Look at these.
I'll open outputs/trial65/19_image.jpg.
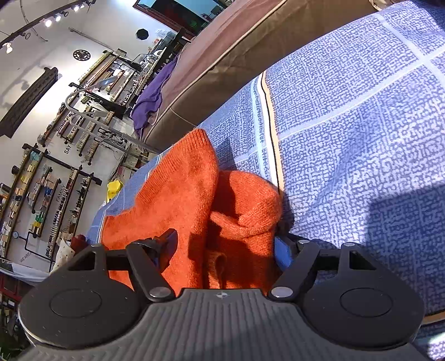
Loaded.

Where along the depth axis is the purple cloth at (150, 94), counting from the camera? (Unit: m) ~0.85 metres
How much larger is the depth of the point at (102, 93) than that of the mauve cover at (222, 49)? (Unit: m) ~2.67 metres
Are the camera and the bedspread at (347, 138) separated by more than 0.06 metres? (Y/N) Y
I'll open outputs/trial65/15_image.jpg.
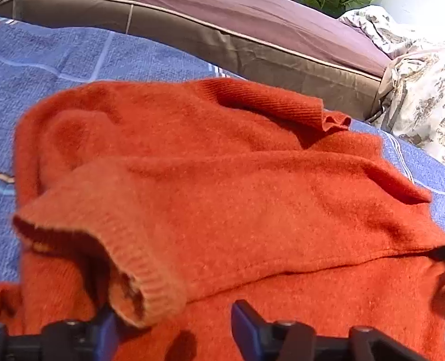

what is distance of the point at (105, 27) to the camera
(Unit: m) ~0.68 metres
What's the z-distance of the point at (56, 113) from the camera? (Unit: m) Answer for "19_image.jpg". ~2.37 metres
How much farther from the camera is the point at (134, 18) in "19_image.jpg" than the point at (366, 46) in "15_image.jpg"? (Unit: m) 2.08 metres
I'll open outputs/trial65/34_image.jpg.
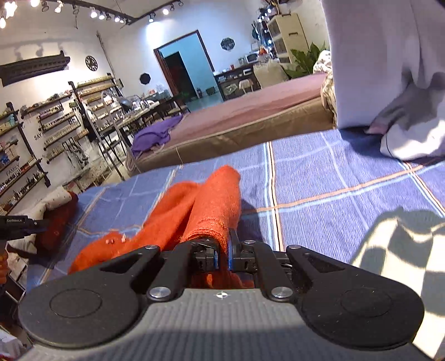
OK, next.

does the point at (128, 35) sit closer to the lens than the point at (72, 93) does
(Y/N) N
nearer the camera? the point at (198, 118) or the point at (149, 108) the point at (198, 118)
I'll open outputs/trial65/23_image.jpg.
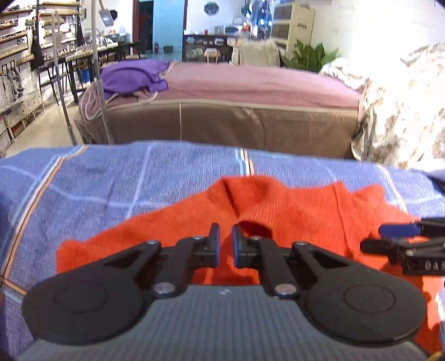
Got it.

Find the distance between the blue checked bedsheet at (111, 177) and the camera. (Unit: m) ~0.25 metres
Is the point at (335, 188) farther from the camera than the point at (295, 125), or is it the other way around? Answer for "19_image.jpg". the point at (295, 125)
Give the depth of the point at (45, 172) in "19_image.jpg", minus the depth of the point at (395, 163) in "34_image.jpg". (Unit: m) 1.68 metres
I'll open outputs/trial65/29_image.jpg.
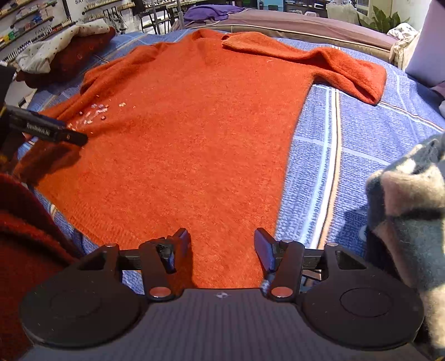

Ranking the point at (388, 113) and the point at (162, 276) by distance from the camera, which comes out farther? the point at (388, 113)
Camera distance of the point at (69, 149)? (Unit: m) ~0.23 metres
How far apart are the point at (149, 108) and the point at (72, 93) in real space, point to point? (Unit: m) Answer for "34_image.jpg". ~1.60 metres
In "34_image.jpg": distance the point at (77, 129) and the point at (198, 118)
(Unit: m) ~2.97 metres
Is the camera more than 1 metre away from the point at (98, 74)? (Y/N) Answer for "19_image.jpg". Y
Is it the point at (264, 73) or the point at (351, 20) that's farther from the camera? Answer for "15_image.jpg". the point at (351, 20)
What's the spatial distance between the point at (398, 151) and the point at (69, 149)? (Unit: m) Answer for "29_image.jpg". ~0.43 metres
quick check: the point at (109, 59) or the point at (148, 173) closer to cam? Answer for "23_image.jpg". the point at (148, 173)
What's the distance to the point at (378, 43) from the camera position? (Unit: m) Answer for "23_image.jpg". ~0.96 metres
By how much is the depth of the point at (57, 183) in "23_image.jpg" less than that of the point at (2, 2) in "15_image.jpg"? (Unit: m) 0.36 metres
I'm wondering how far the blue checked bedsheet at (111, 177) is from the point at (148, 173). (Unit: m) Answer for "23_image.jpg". ~0.05 metres
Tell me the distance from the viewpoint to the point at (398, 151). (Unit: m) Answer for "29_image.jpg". ~0.18 metres
